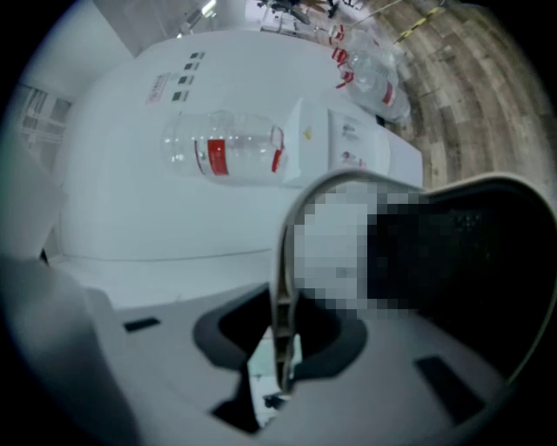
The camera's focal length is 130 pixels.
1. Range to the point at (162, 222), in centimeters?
Roughly 56.1cm.
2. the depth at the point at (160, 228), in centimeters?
It's roughly 56.2cm from the lens.
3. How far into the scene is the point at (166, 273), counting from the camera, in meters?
Approximately 0.591m.
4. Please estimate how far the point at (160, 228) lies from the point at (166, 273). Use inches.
Close to 10.4in.
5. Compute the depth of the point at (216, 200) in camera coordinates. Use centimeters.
I'd say 61.0cm.
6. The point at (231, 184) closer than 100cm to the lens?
yes
